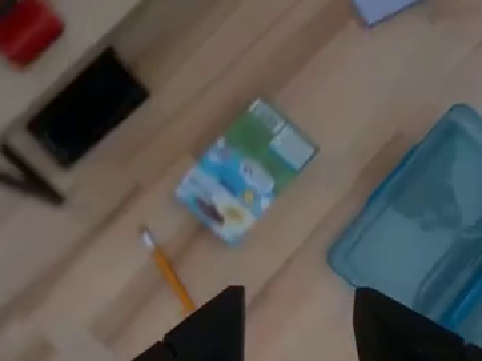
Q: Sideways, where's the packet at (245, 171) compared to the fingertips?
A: 28 mm left.
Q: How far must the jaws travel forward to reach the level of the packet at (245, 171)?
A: 269 mm.
